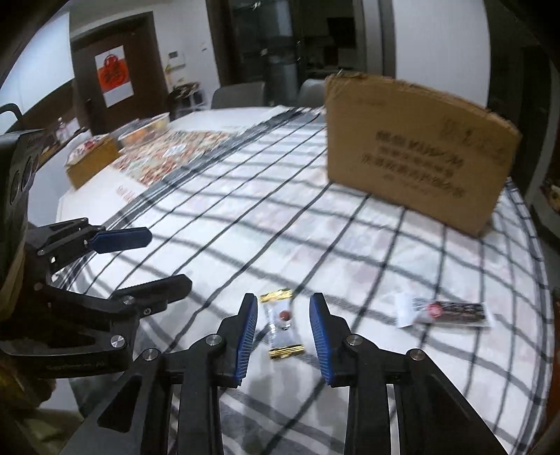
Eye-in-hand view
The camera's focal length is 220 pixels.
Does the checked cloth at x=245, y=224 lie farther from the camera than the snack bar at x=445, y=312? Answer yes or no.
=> yes
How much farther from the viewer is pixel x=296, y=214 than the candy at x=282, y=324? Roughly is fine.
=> It's 101 millimeters deeper.
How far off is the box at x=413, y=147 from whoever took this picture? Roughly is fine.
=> The camera is 188 millimeters from the box at x=413, y=147.
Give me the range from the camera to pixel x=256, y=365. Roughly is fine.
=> The depth is 145 millimeters.
